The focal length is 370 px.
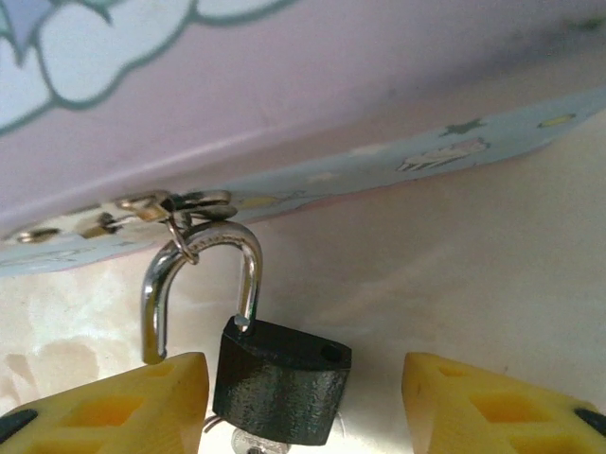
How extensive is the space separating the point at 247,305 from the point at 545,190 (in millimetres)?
79

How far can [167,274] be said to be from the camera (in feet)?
0.215

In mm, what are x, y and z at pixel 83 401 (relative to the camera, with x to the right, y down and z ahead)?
(-40, 31, 68)

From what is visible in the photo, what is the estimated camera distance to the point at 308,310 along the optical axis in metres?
0.106

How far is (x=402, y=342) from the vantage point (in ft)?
0.326

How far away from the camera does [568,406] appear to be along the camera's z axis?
0.212ft

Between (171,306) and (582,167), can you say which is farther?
(171,306)

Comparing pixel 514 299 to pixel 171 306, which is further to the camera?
pixel 171 306

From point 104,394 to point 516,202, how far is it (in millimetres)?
102

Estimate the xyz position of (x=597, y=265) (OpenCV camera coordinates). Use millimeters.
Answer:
(71, 8, 88)

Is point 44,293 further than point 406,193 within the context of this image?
Yes

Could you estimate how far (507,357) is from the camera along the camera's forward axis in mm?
93

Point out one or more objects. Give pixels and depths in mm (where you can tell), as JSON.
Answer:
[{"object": "pale blue tin", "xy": [312, 180]}, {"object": "padlock", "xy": [282, 383], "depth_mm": 86}, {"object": "silvery key", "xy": [248, 441]}]

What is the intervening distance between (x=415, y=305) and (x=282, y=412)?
4.3 cm

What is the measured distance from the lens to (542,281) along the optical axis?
0.091 m

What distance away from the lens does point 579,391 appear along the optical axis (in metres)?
0.089

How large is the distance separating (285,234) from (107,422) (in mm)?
61

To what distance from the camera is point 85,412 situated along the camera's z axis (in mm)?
67
